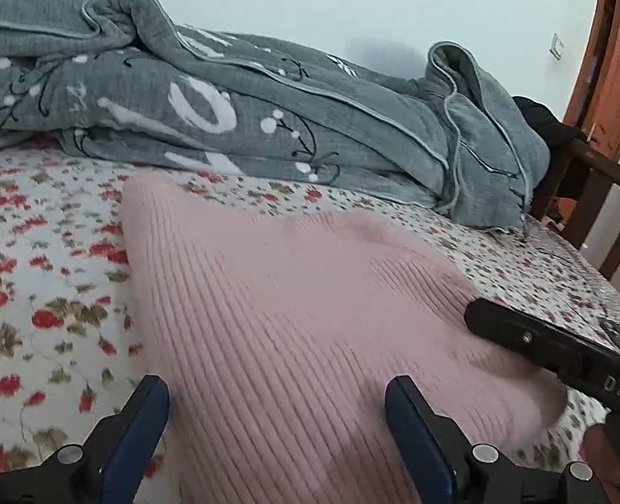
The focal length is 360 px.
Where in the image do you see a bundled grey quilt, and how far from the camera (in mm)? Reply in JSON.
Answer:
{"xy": [165, 101], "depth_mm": 377}

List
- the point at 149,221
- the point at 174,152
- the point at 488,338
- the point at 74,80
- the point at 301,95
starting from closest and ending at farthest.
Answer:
the point at 488,338 < the point at 149,221 < the point at 74,80 < the point at 174,152 < the point at 301,95

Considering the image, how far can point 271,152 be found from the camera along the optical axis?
476mm

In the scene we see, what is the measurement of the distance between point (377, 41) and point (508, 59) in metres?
0.557

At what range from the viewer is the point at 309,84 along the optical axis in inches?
19.27

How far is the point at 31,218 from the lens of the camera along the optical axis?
24.0 centimetres

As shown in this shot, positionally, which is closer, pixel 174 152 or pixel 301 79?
pixel 174 152

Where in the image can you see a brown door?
(619, 54)

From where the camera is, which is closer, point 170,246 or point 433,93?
point 170,246

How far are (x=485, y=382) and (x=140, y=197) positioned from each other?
9.15 inches

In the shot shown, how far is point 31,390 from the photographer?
116 millimetres

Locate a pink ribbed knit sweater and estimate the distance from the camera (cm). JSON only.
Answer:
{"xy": [295, 314], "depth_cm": 14.5}

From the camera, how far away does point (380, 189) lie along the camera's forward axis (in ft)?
1.888

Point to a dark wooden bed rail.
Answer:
(602,184)

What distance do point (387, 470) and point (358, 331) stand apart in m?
0.062

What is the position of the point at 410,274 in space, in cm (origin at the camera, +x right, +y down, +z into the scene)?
(6.1, 1.3, 21.4)

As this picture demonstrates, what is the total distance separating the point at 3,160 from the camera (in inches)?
12.14

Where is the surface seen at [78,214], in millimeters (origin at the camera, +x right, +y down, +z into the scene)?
(-200, -37, 270)

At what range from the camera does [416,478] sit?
0.078 meters

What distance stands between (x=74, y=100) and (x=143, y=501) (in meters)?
0.407

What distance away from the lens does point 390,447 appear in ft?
0.324
